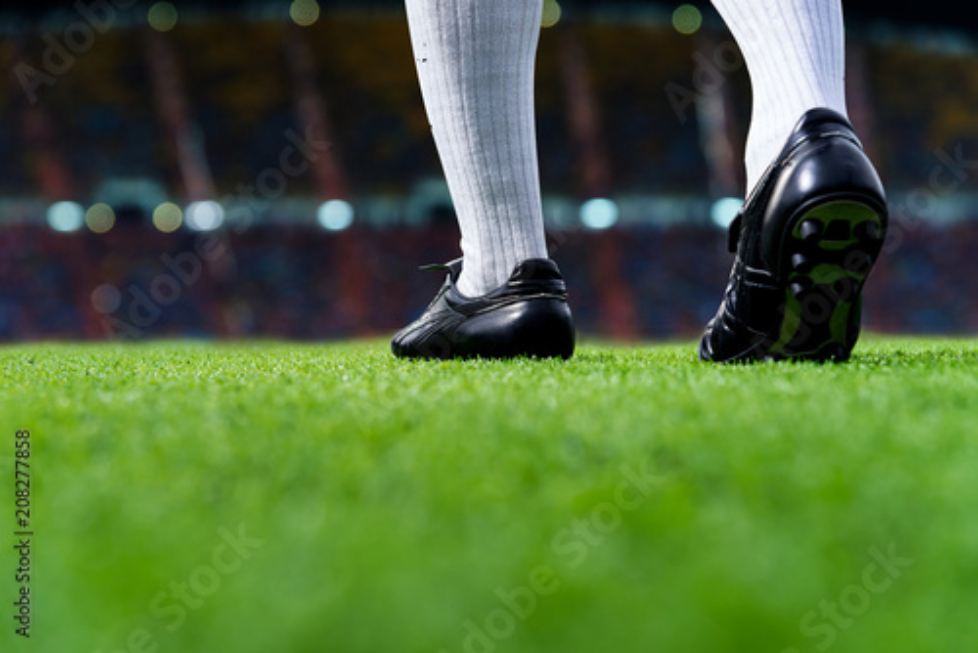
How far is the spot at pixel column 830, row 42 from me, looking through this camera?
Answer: ~1122mm
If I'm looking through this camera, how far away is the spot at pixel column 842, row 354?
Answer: ~1122mm
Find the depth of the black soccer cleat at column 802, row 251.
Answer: ~1051mm
